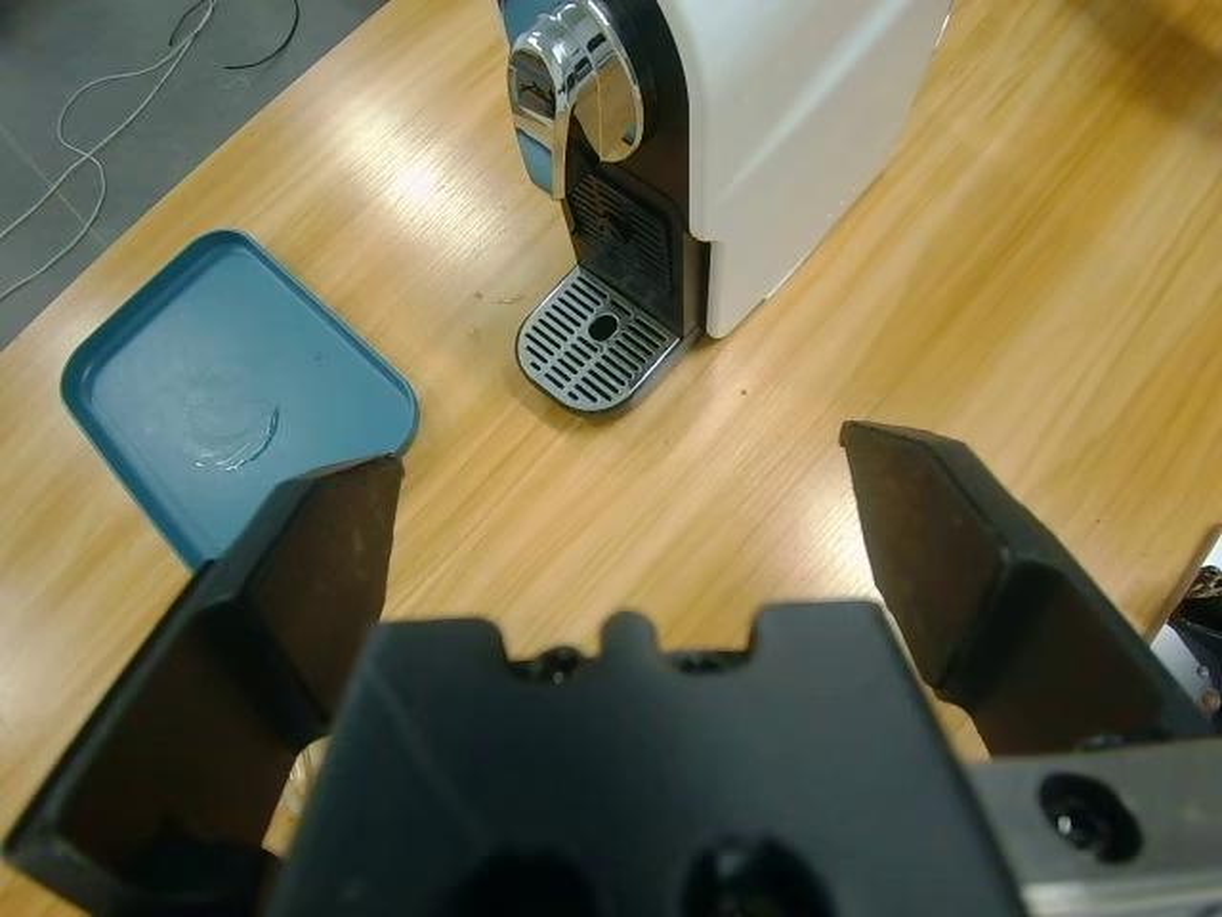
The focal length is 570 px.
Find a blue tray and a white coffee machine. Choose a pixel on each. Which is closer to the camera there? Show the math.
Blue tray: at (222, 386), depth ~ 38.0 cm
White coffee machine: at (701, 134), depth ~ 19.7 cm
Comparison: 19.7 < 38.0
Answer: white coffee machine
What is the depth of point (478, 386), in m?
0.36
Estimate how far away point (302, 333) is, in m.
0.39
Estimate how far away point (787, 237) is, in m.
0.31
